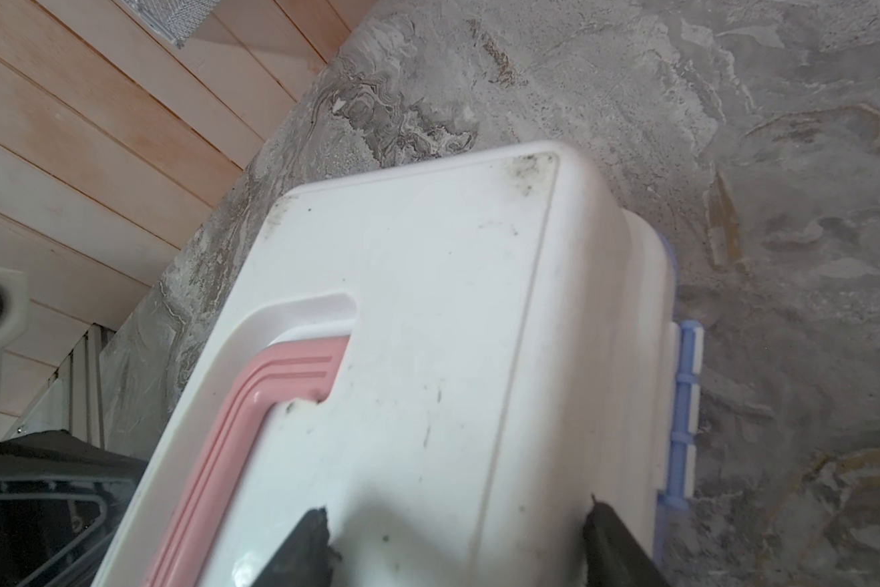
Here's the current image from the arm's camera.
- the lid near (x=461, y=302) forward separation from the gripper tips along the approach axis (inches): 1.2
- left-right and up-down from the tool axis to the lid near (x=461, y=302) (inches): right by 0.2, up by 1.4
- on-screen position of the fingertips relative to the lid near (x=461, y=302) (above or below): below
